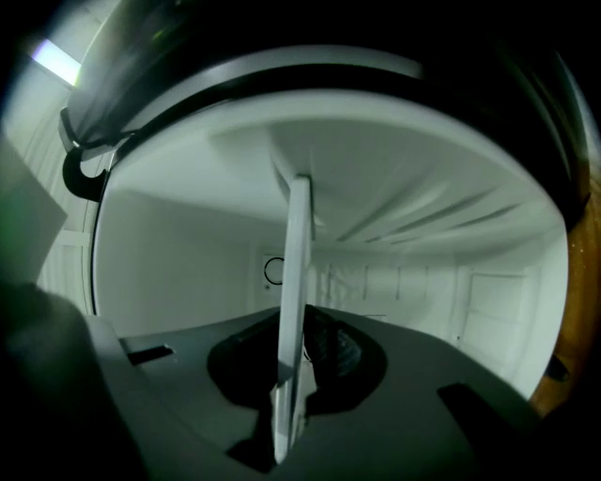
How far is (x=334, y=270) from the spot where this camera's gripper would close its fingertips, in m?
0.13

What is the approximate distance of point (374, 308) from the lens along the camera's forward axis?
8.08 inches

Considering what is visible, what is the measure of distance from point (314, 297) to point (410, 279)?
171mm

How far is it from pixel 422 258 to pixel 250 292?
0.31m

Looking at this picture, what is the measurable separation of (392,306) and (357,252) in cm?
11.5

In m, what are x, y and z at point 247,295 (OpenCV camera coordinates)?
(-0.092, 0.098, 0.227)

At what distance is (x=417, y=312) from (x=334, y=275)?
6.92 inches

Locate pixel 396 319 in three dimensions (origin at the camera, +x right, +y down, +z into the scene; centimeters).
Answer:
(16.7, 14.1, 19.9)

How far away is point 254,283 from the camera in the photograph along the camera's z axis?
0.746 ft

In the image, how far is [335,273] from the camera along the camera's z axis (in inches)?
8.52

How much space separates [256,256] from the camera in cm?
23.1

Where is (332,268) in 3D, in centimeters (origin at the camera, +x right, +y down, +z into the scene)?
(5.0, 4.6, 21.8)

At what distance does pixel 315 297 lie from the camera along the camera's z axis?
0.706 feet

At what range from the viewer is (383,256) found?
21.2 centimetres

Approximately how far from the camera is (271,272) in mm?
226

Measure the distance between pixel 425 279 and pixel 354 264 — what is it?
0.471 ft

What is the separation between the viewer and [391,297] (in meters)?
0.20

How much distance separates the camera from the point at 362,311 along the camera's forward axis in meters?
0.21

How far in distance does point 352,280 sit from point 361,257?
0.04m

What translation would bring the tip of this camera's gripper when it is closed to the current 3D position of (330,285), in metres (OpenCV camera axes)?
(0.053, 0.020, 0.109)
